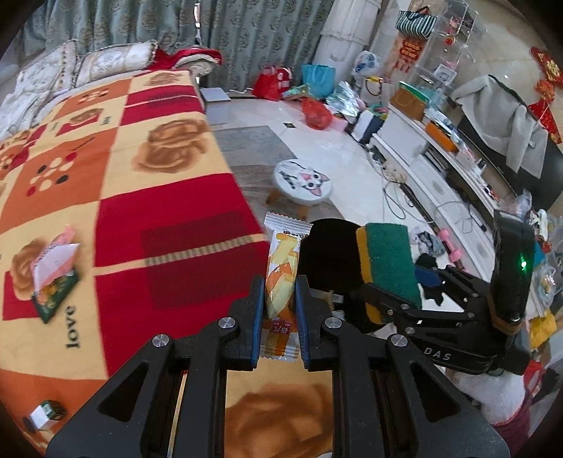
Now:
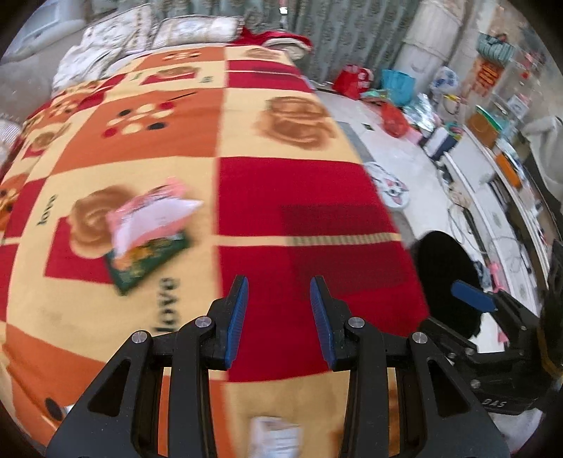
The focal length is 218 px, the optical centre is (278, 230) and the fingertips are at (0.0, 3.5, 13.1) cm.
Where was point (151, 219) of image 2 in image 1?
[51, 263]
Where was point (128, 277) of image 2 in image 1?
[47, 309]
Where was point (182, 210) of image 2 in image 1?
[68, 253]
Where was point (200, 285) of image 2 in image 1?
[87, 309]
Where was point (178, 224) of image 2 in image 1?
[67, 264]
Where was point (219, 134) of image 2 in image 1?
[104, 177]
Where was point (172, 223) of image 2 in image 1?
[64, 264]
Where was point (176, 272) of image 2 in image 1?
[73, 300]
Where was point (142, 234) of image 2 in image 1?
[48, 276]
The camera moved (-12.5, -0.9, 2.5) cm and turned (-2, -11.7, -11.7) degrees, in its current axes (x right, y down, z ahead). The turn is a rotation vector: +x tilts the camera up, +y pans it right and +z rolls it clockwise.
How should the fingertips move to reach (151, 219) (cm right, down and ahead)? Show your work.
Match in image 1: (51, 263)
Lens distortion: too large to triangulate
Depth by eye ≈ 17.5 cm
Right of the camera ≈ -11.7 cm
Down from the camera ≈ -1.0 cm
Offset = (right, down, depth) - fingertips = (-11.7, -1.0, 17.5) - (0.0, 3.5, 13.1) = (-11.7, -4.5, 4.4) cm
If I closed now, would that point be between the fingertips? no
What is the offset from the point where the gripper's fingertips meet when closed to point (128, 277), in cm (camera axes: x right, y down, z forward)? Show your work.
Match in image 1: (47, 309)
Lens distortion: too large to triangulate
Depth by eye ≈ 16.6 cm
Right of the camera ≈ -14.1 cm
Down from the camera ≈ 4.4 cm
Offset = (right, down, depth) - fingertips = (-14.1, 4.4, 16.6) - (0.0, 3.5, 13.1) = (-14.1, 0.9, 3.5) cm
If I closed now, would that point be between the fingertips? no
